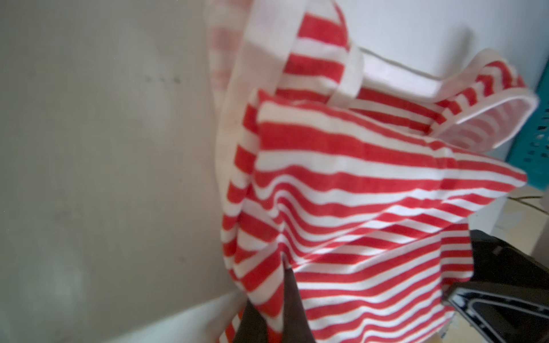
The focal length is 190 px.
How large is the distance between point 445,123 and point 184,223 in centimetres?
13.6

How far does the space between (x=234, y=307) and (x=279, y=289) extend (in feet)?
0.144

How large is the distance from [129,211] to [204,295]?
0.051 meters

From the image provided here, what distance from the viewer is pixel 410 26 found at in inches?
3.43

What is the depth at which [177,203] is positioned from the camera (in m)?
0.067

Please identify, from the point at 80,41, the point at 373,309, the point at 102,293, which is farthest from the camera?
the point at 373,309

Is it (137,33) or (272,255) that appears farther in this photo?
(272,255)

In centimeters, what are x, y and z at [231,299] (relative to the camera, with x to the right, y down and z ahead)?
(-2.1, 6.1, 9.7)

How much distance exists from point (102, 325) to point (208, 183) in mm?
60

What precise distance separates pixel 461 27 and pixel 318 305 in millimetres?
175

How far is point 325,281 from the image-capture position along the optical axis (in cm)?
11.2

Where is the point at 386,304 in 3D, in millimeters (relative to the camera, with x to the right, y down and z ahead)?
(72, 80, 122)

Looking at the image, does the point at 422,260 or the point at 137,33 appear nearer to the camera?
the point at 137,33

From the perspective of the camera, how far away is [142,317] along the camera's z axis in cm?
7.5

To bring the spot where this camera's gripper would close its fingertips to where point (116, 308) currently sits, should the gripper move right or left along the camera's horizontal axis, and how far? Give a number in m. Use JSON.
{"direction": "left", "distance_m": 0.056}

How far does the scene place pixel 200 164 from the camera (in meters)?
0.065

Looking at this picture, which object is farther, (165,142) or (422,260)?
(422,260)

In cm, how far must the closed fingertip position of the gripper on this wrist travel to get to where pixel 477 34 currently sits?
19.4

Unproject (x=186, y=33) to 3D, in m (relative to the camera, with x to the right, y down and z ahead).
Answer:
(-0.024, -0.035, 0.052)

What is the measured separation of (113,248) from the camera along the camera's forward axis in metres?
0.062

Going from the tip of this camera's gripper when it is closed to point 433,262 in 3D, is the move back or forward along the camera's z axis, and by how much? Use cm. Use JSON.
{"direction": "forward", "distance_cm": 3.5}

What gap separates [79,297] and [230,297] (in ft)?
0.188

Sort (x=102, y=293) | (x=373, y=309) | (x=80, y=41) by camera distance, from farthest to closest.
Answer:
1. (x=373, y=309)
2. (x=102, y=293)
3. (x=80, y=41)

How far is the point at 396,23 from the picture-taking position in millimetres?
82

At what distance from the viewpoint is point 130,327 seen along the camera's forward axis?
0.074m

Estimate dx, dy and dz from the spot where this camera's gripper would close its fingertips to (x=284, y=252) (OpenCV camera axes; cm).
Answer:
(0.6, -1.4, -0.2)

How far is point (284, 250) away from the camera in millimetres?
91
